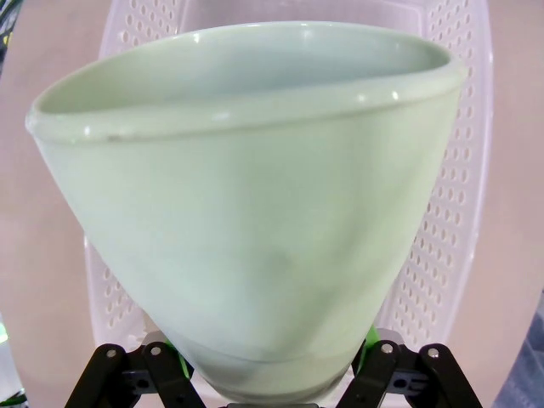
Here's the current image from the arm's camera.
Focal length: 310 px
Input: Taking 7 cm as the threshold, is the basket at <463, 188> beyond it from the camera? Yes or no?
Output: yes
Input: The spot at <68, 58> — depth, in cm?
Output: about 21.1 cm
Input: Can you tell how far the spot at <528, 179> is from the camera, in cm?
Output: about 19.7 cm
Input: How much distance separates the camera from the spot at <48, 74>, in cm?
Output: about 21.4 cm
Input: What distance is the spot at <447, 321> from the camera at, in cm?
Output: about 14.1 cm
Input: As seen in the photo, which lies farther from the camera: the spot at <57, 62> or the spot at <418, 381>?
Output: the spot at <57, 62>
